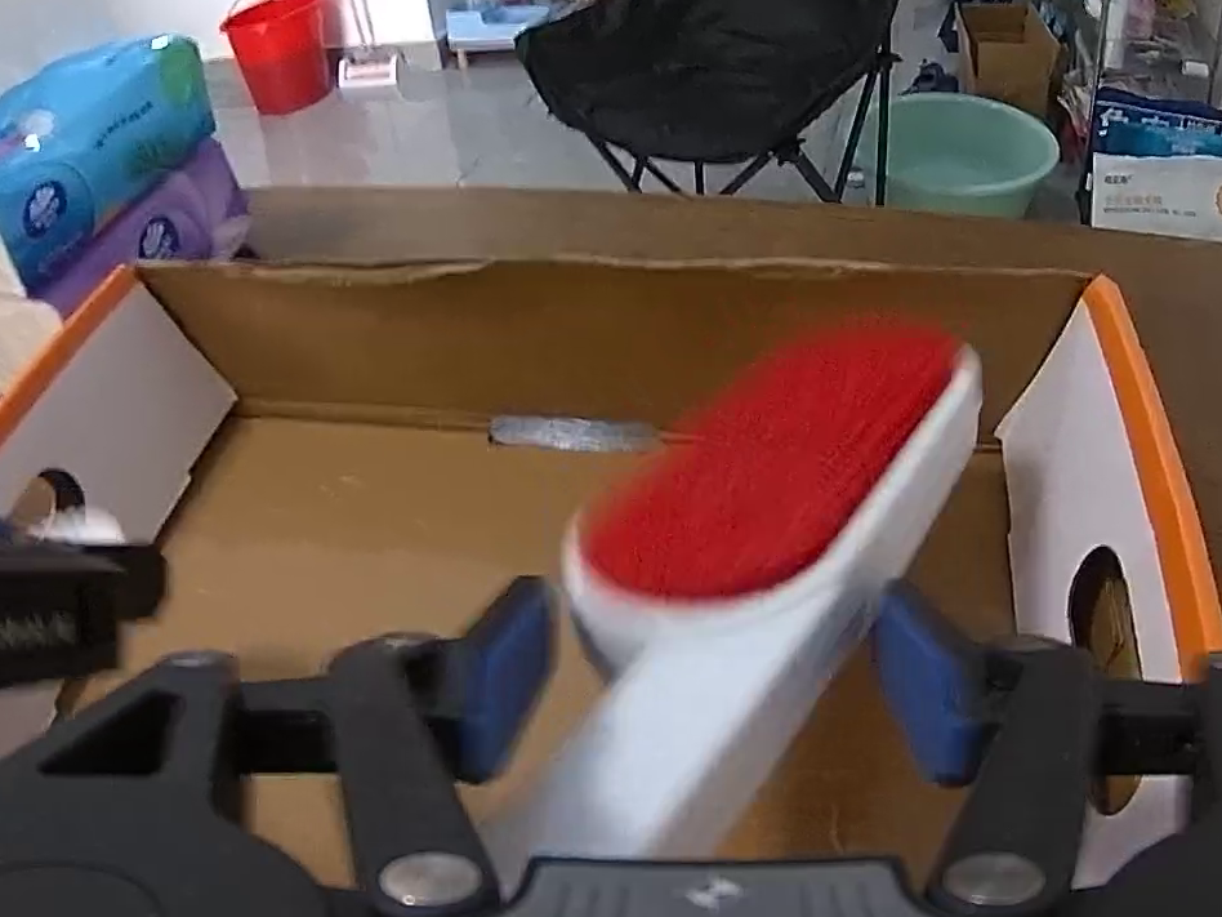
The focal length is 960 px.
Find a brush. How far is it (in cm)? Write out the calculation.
Position in the image: (731, 571)
Edges: (583, 511), (829, 679)
Apparent span = √((829 − 583)² + (679 − 511)²) = 298 px
Real span ≈ 4.4 cm
Depth = focal length × real span / apparent span = 960 × 4.4 / 298 = 14.2 cm
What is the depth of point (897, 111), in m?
1.823
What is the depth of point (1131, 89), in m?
1.685
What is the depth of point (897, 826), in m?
0.210
